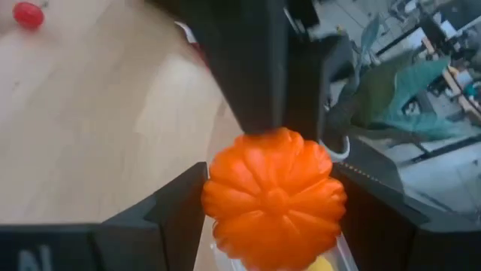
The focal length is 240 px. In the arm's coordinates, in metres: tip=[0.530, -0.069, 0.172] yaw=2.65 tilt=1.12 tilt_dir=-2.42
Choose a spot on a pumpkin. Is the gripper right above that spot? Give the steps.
Pumpkin: at (274, 199)
Where the gripper would land: (263, 174)
Offset right in the image ~ -0.011 m (measured in the arm's xy plane; from this camera angle, the point appears right of the landing spot)
Offset up in the image ~ -0.020 m
Image right, in the arm's axes = (cos(yaw), sin(yaw)) = (cos(2.65), sin(2.65)) = (-0.882, 0.472)
Image up, in the arm's axes = (-sin(yaw), cos(yaw)) = (-0.472, -0.882)
Move = offset right * image right + offset up * image up = -0.011 * (-0.882, 0.472) + (-0.020) * (-0.472, -0.882) = (0.019, 0.012) m
Goal = tip + move = (0.530, -0.069) + (0.019, 0.012) = (0.549, -0.057) m
Length of the move = sqrt(0.019**2 + 0.012**2) = 0.022 m
Lined up (within 0.02 m)? 0.022 >= 0.02, so no
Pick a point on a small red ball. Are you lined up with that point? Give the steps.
Small red ball: at (27, 11)
Where the gripper would land: (263, 174)
Offset right in the image ~ -0.169 m
Offset up in the image ~ 0.193 m
Image right, in the arm's axes = (cos(yaw), sin(yaw)) = (cos(2.65), sin(2.65)) = (-0.882, 0.472)
Image up, in the arm's axes = (-sin(yaw), cos(yaw)) = (-0.472, -0.882)
Move = offset right * image right + offset up * image up = -0.169 * (-0.882, 0.472) + 0.193 * (-0.472, -0.882) = (0.058, -0.250) m
Goal = tip + move = (0.530, -0.069) + (0.058, -0.250) = (0.588, -0.319) m
Length of the move = sqrt(0.058**2 + (-0.250)**2) = 0.257 m
Lined up (within 0.02 m)? 0.257 >= 0.02, so no
